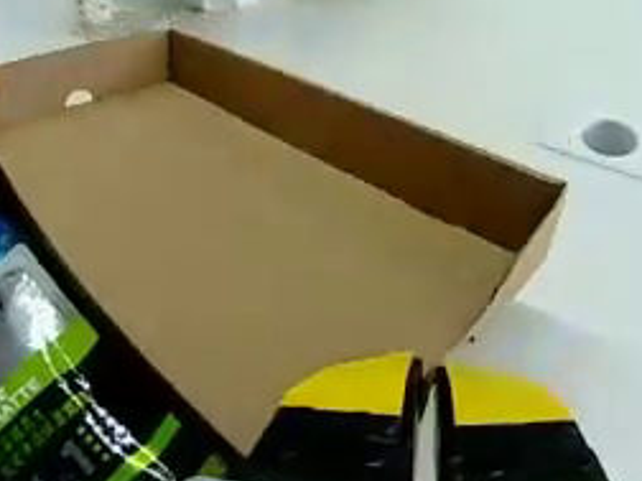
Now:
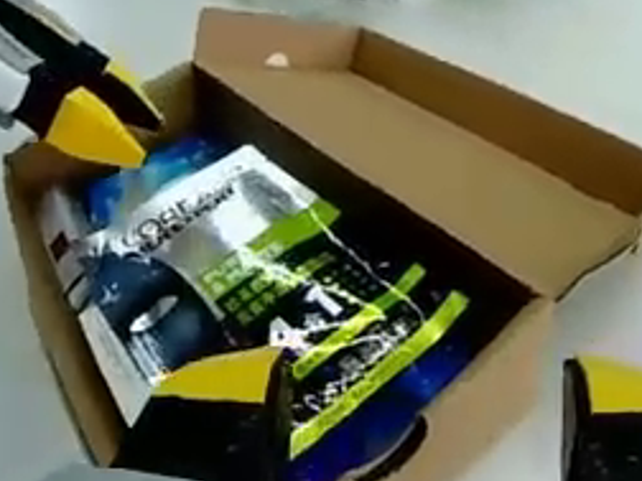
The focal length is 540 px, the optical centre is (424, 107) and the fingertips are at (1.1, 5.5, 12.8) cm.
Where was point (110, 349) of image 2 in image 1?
out of view
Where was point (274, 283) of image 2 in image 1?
[34, 428]
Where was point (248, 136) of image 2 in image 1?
[33, 221]
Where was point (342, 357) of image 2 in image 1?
out of view
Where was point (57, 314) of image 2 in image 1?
out of view
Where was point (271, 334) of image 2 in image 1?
out of view
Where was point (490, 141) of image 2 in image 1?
[333, 164]
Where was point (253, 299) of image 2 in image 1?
[14, 449]
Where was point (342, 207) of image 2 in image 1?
[106, 323]
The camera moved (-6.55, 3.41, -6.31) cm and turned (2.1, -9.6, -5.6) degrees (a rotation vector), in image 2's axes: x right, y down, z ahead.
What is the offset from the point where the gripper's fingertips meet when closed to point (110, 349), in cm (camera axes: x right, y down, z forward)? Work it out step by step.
Same point in image 1: out of view, so can't triangulate
Estimated depth ≈ 18.1 cm
Right of the camera ≈ -13.1 cm
Down from the camera ≈ 10.1 cm
From the fingertips = (right, down, depth) − fingertips = (-13.1, 10.1, 18.1) − (1.1, 5.5, 12.8) = (-14.2, 4.6, 5.3) cm
If I closed now, would that point be between the fingertips? no
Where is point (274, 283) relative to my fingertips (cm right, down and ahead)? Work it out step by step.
Same point in image 1: (34, 428)
Lens distortion: too large to triangulate
Estimated depth ≈ 21.2 cm
Right of the camera ≈ -6.3 cm
Down from the camera ≈ 7.4 cm
From the fingertips = (right, down, depth) − fingertips = (-6.3, 7.4, 21.2) − (1.1, 5.5, 12.8) = (-7.4, 1.9, 8.4) cm
If I closed now, would that point be between the fingertips? no
